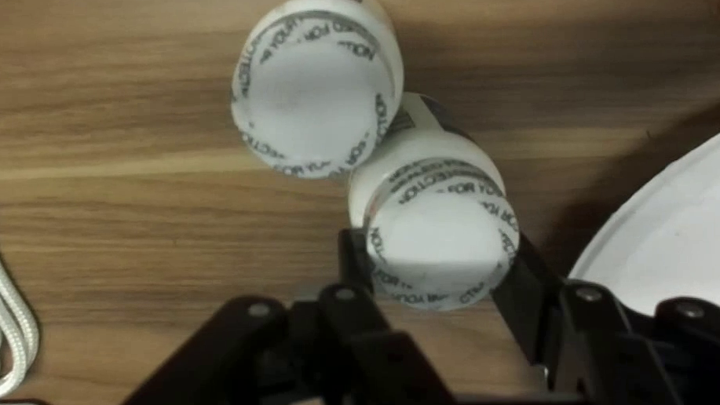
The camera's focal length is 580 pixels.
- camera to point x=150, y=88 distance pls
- approximately 8.7 in
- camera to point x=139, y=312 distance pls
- approximately 10.4 in
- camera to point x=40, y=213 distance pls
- approximately 9.6 in
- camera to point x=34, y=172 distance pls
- approximately 9.3 in
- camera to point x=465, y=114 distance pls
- approximately 8.8 in
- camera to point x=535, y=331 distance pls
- approximately 5.5 in
